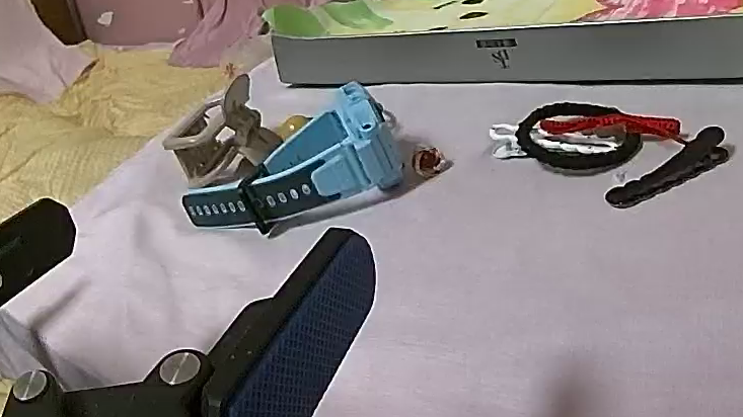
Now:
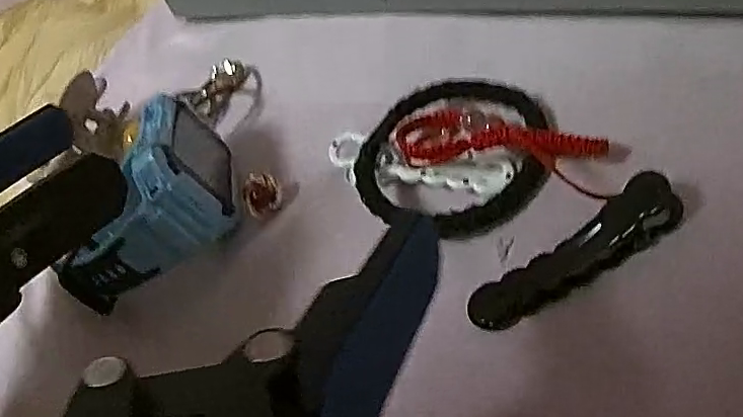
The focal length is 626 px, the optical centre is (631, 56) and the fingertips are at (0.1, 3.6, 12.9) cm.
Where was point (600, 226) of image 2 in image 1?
[683, 157]
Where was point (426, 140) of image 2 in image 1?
[560, 124]
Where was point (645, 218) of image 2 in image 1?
[710, 154]
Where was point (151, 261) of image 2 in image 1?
[336, 186]
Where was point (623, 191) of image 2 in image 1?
[696, 138]
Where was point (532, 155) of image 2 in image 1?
[633, 131]
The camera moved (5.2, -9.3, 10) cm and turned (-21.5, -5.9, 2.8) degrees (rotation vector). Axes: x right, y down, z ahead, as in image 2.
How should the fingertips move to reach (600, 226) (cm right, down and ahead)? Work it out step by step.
Match in image 1: (683, 157)
Lens distortion: small
Without the rotation = (683, 157) rotated by (21.5, 5.9, -2.8) degrees = (750, -86)
Parallax in y = -86 − 226 = -312 px
Pixels from centre = -86 − 56 = -142 px
Depth = (focal length × move down − pixels from centre × move ahead) / parallax = (626 × (-9.3) − (-142) × 10) / (-312) = (-5821.8 − (-1420)) / (-312) = -4401.8 / (-312) = 14.1 cm
Right of the camera = (x − centre x) × depth / focal length = (600 − 631) × 14.1 / 626 = -0.7 cm
Down from the camera = (y − centre y) × depth / focal length = (226 − 56) × 14.1 / 626 = 3.8 cm
Offset = (right, down, depth) − fingertips = (-0.7, 3.8, 14.1) − (0.1, 3.6, 12.9) = (-0.8, 0.2, 1.2) cm
Would the fingertips close on that exact spot? maybe
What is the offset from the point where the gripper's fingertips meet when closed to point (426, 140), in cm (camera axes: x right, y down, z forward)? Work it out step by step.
Match in image 1: (560, 124)
Lens distortion: small
Without the rotation = (560, 124) rotated by (21.5, 5.9, -2.8) degrees = (622, -113)
Parallax in y = -113 − 140 = -253 px
Pixels from centre = -113 − 56 = -169 px
Depth = (focal length × move down − pixels from centre × move ahead) / parallax = (626 × (-9.3) − (-169) × 10) / (-253) = (-5821.8 − (-1690)) / (-253) = -4131.8 / (-253) = 16.3 cm
Right of the camera ≈ -5.6 cm
Down from the camera ≈ 2.3 cm
Offset = (right, down, depth) − fingertips = (-5.6, 2.3, 16.3) − (0.1, 3.6, 12.9) = (-5.7, -1.3, 3.4) cm
Would the fingertips close on that exact spot? no
